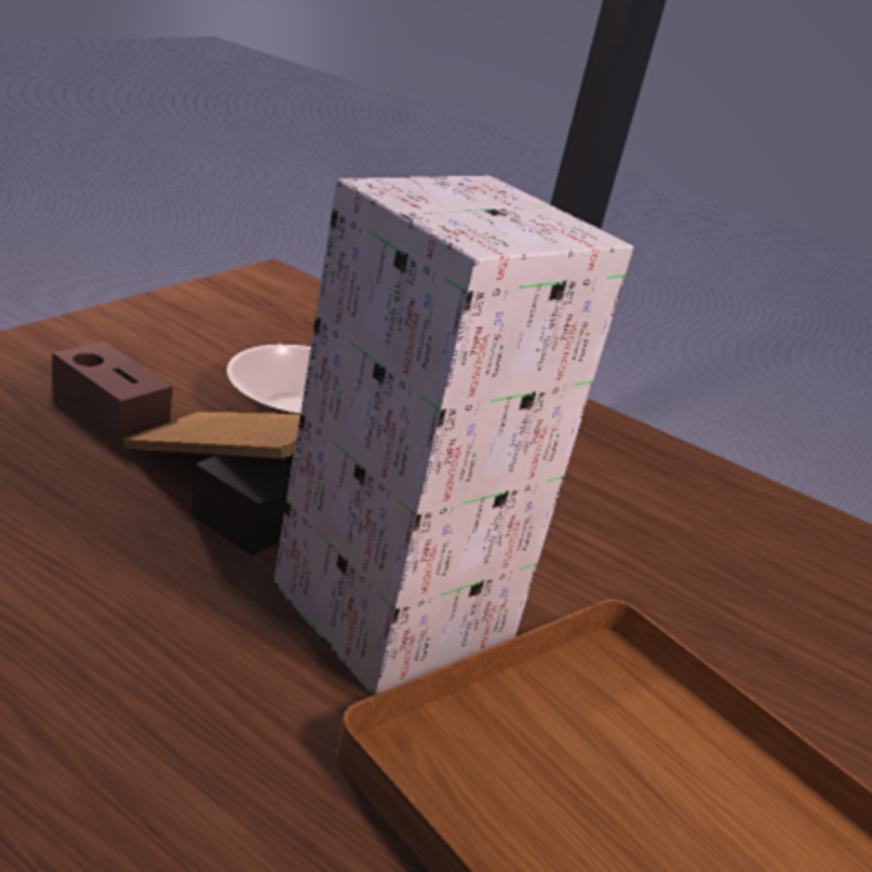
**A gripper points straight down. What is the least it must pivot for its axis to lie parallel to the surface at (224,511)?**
0 deg

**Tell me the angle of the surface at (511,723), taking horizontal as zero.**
0 deg

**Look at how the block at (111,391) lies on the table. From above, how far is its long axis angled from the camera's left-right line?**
40 deg

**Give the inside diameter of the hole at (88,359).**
0.023 m

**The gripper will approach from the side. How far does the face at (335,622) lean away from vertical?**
0 deg

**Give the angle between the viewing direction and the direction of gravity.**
62 deg

